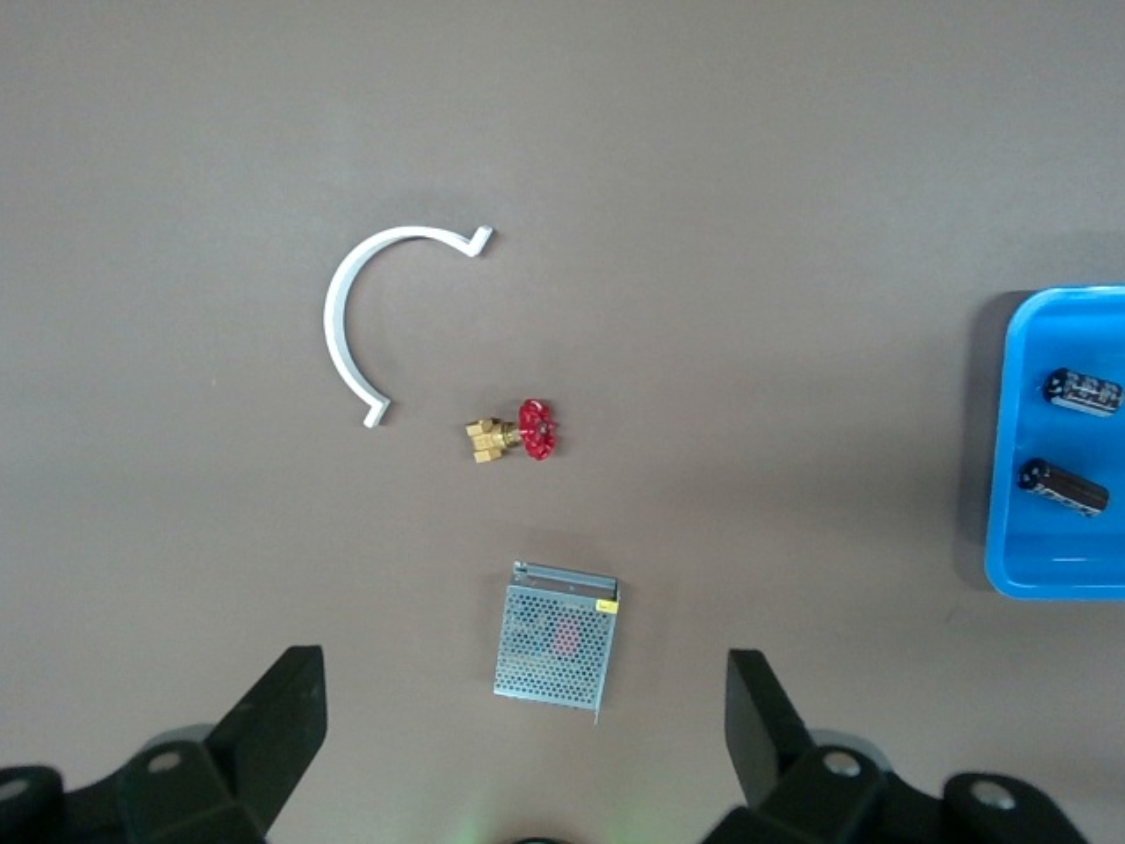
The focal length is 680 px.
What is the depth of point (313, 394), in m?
0.615
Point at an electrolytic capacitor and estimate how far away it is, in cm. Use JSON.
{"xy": [1041, 479], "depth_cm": 56.2}
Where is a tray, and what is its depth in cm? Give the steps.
Position in the image: (1048, 552)
Opposite edges: (1055, 289), (1055, 598)
Size in the image = 598 - 289 = 309 px
Actual size: about 26.2 cm
Distance = focal length * actual size / size in the image = 680 * 26.2 / 309 = 57.7 cm
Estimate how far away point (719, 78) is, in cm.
54.3
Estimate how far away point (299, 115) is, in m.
0.567
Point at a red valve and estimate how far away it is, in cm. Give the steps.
Position in the image: (537, 426)
Opposite edges: (537, 400), (537, 459)
Size in the image = 459 - 400 = 59 px
Actual size: about 5.0 cm
Distance = focal length * actual size / size in the image = 680 * 5.0 / 59 = 57.6 cm
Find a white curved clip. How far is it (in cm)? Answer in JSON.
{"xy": [470, 247], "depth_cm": 55.8}
